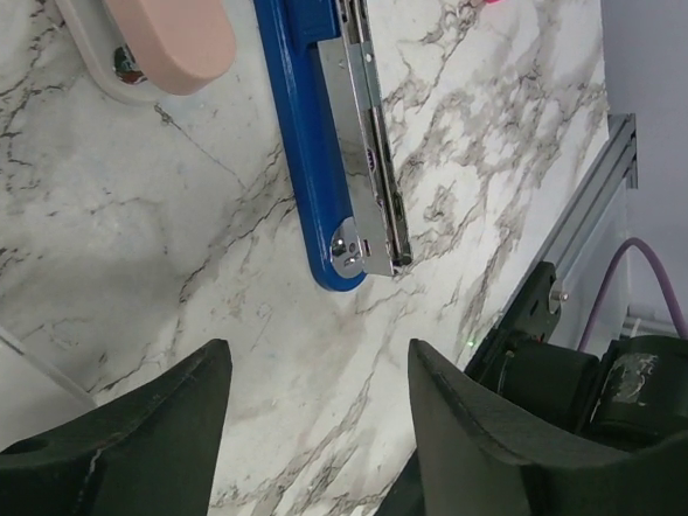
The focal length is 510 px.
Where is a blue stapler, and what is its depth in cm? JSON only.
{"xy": [314, 29], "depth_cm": 17.7}
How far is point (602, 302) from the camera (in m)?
0.54
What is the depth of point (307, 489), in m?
0.25
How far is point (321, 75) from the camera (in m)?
0.19
